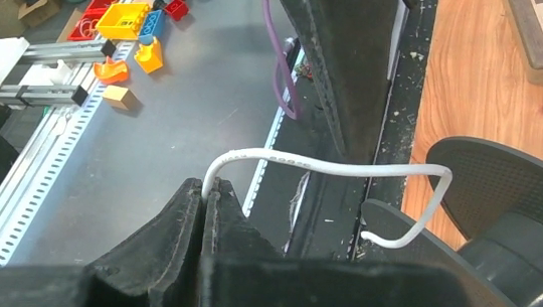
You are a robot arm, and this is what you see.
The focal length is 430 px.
In this photo, of the spot at [529, 291] and the spot at [274, 235], the more distant one is the spot at [274, 235].
The camera depth at the spot at [66, 181] is 0.633 m.
Checking the spot at [529, 236] against the spot at [41, 23], the one with less depth is the spot at [529, 236].
